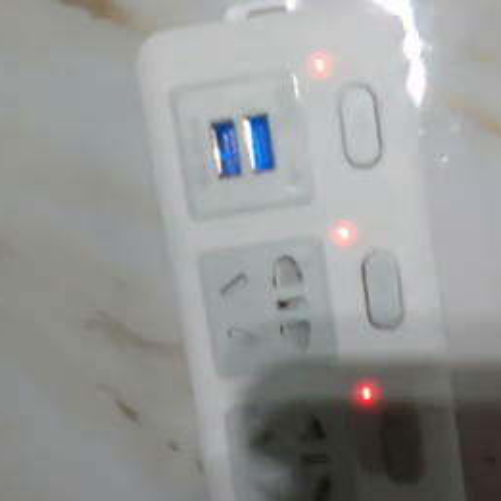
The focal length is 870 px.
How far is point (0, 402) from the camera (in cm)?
27.0
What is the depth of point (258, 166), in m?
0.226
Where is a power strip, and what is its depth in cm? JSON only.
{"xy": [279, 104], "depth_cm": 22.3}
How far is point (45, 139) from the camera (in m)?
0.258
